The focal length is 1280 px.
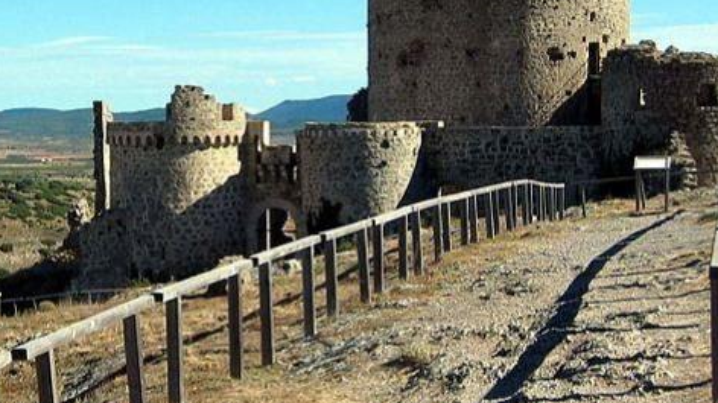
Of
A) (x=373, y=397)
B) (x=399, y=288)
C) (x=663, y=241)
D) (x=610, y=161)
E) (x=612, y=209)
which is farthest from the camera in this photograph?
(x=610, y=161)

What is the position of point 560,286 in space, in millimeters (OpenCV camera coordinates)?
(2281, 970, 14669)

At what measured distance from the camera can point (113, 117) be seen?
35697 millimetres

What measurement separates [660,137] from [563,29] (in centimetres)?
505

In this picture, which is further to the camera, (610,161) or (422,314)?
(610,161)

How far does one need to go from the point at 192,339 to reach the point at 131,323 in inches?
171

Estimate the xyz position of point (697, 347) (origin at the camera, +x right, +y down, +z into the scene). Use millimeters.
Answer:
(2785, 1207, 10702)

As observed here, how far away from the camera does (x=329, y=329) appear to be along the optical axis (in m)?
13.4

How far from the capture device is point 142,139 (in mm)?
32610

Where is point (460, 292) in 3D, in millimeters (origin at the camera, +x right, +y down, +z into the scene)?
(1173, 1065, 14976)

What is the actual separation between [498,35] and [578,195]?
5674 millimetres

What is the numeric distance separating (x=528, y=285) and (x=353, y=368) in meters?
4.14

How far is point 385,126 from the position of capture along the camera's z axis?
31728 millimetres

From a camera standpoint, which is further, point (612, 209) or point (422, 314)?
point (612, 209)

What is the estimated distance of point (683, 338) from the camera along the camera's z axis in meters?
11.0

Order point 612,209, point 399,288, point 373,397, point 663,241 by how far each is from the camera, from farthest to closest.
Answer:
point 612,209 > point 663,241 > point 399,288 > point 373,397

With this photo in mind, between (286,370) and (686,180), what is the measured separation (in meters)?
20.4

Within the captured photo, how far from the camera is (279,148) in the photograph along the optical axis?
3321 cm

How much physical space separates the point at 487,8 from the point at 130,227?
11.4 meters

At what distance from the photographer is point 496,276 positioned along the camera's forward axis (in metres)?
16.0

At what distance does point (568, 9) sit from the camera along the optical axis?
1383 inches

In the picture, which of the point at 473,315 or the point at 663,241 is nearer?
the point at 473,315

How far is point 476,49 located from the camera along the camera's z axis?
117 feet
